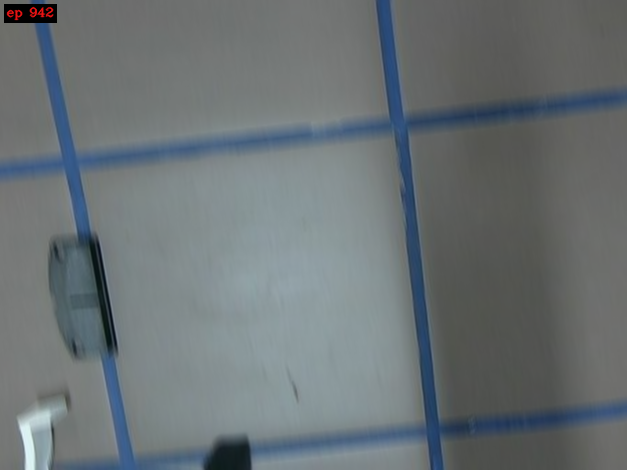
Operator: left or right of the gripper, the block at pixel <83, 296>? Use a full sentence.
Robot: Relative to my fingers, the block at pixel <83, 296> is on my left.
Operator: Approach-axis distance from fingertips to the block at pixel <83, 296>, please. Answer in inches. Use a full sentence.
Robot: Along the gripper's pointing direction, the block at pixel <83, 296> lies ahead of the fingertips by 12.1 inches.
